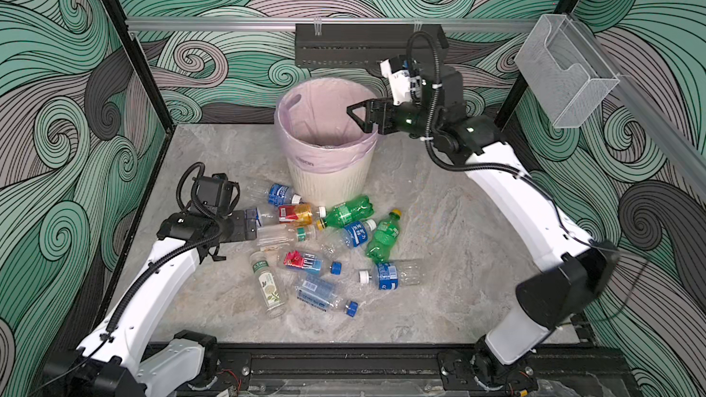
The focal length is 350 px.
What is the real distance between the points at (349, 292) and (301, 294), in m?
0.129
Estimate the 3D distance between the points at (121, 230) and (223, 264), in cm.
33.0
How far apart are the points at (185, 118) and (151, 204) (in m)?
0.369
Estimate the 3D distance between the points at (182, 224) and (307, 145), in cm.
32.3
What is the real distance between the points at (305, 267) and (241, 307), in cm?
18.1
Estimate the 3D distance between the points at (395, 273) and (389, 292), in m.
0.062
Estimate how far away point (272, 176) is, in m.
1.098
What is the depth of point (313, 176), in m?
0.869
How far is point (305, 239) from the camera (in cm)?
92.9
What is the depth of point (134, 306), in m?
0.446
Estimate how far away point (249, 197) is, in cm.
100.9
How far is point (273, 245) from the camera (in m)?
0.897
